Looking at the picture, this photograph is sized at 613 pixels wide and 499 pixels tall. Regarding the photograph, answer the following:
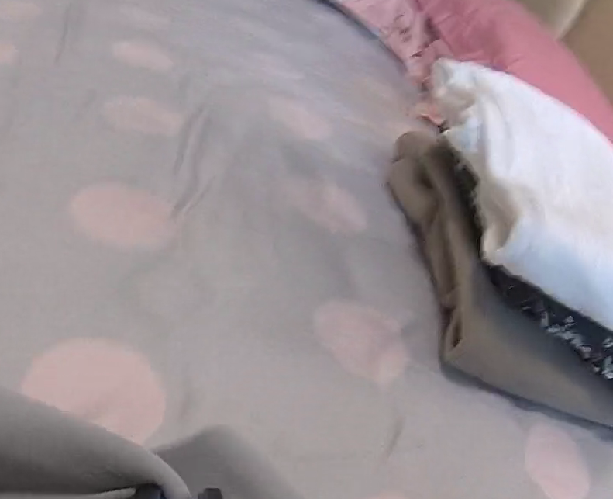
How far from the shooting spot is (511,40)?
0.838 metres

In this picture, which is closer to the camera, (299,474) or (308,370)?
(299,474)

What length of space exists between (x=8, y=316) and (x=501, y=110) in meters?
0.378

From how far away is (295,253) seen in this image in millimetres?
427

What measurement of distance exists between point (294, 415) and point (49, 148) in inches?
10.49

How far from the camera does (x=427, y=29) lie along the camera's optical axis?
100.3 cm

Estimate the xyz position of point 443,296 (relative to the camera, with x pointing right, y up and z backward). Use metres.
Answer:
(0.110, -0.033, -0.457)

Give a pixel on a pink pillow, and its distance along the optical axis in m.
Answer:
(503,20), 0.891 m

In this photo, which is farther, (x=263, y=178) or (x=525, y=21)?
(x=525, y=21)

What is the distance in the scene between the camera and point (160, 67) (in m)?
0.590

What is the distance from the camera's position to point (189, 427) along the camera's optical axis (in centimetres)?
27.5

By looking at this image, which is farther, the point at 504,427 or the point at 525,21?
the point at 525,21

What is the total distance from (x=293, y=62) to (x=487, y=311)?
49.6cm

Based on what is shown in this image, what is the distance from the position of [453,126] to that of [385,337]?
0.176 m

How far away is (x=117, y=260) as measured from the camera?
34.1 centimetres

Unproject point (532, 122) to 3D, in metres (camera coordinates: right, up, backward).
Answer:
(0.188, 0.110, -0.450)

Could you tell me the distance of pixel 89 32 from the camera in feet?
1.981

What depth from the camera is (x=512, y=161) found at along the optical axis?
0.409 metres
